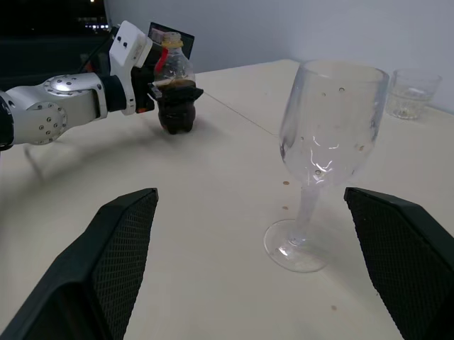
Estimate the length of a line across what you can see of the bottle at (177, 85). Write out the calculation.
Physical size ≈ 15.4 cm
Endpoints: (170, 32), (184, 131)
Size in pixels = √((184 - 170)² + (131 - 32)²) = 100 px
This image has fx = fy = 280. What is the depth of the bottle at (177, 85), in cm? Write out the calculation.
Distance = focal length · physical size / size in pixels = 280 · 15.4 / 100 = 43.1 cm
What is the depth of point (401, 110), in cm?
54.5
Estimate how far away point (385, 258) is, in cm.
7.9
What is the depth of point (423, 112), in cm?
55.6
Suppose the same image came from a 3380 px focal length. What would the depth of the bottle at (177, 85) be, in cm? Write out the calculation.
Distance = focal length · physical size / size in pixels = 3380 · 15.4 / 100 = 520.5 cm
